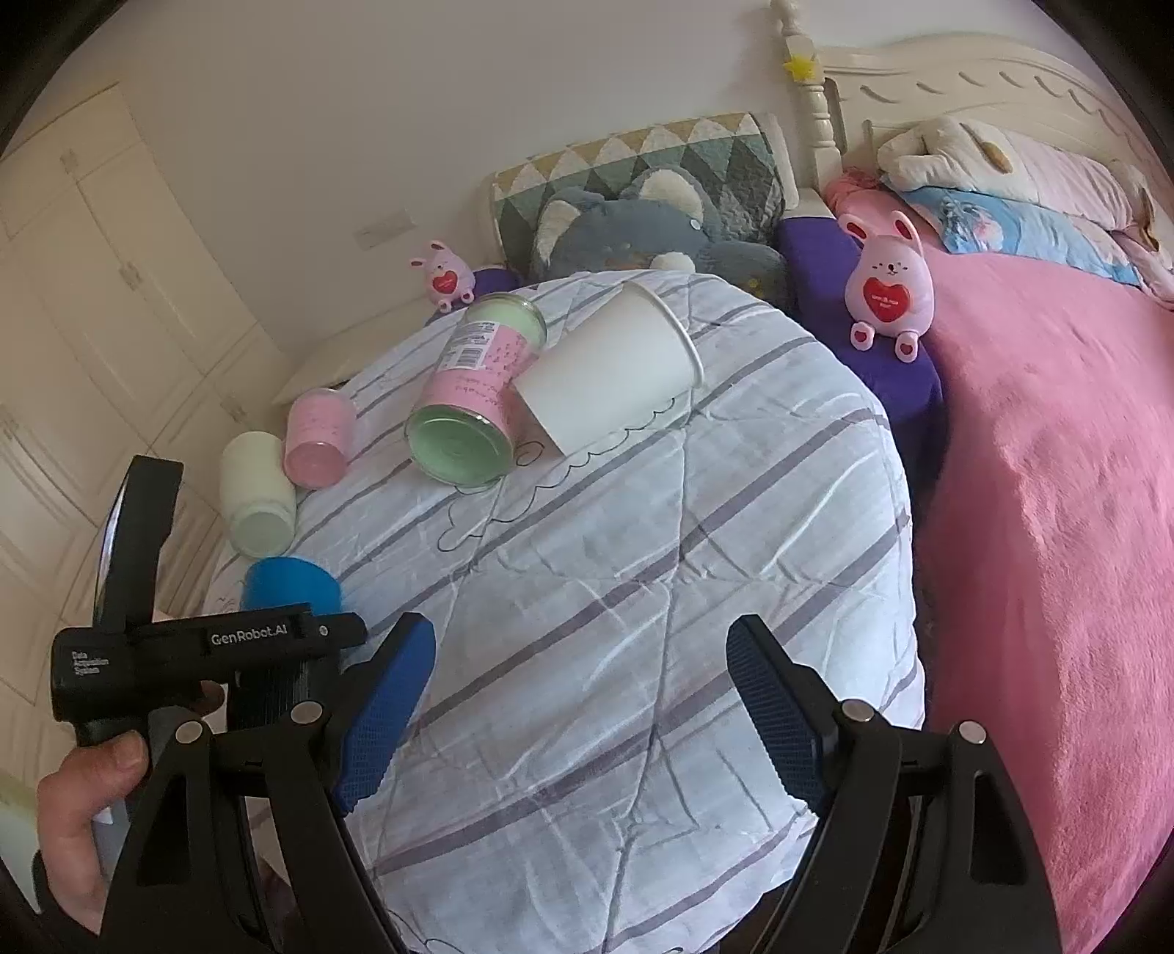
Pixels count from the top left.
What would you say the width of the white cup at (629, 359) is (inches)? Somewhere near 3.5 in.
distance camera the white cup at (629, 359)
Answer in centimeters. The white cup at (629, 359) sits about 22.3 cm away.
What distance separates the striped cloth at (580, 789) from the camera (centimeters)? About 14.3 cm from the camera.
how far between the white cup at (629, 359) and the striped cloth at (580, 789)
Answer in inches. Around 7.8 in.
